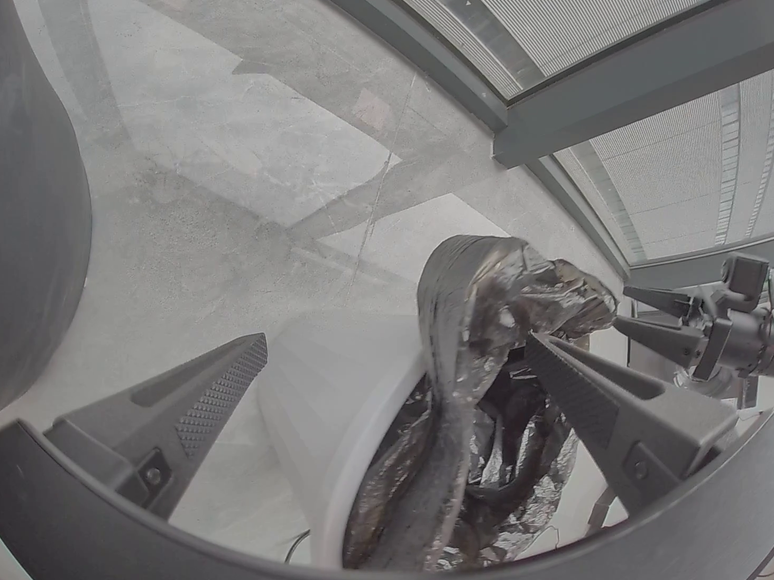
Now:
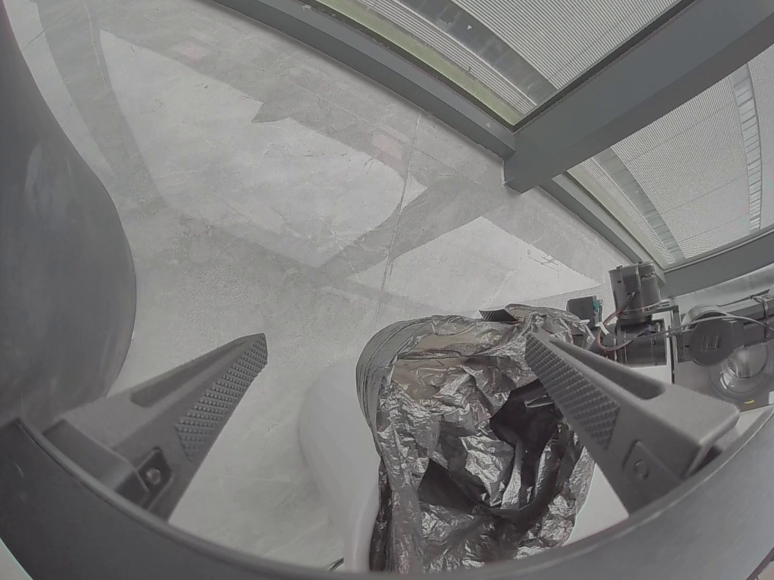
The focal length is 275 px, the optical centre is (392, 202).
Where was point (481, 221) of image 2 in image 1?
[466, 191]
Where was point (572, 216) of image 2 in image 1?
[552, 200]
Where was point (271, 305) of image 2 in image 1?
[241, 256]
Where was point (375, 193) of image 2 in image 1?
[362, 146]
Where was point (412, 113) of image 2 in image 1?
[407, 71]
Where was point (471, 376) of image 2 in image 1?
moved
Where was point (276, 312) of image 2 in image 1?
[245, 264]
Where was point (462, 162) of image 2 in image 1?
[453, 129]
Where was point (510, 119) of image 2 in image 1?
[505, 93]
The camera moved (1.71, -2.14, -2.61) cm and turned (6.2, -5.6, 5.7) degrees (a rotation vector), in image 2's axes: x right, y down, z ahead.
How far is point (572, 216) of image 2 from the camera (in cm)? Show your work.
Same point in image 1: (552, 200)
Lens distortion: too large to triangulate
Depth ≈ 78.2 cm
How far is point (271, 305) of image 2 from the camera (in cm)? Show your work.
Same point in image 1: (241, 256)
Lens distortion: too large to triangulate
Depth ≈ 30.8 cm
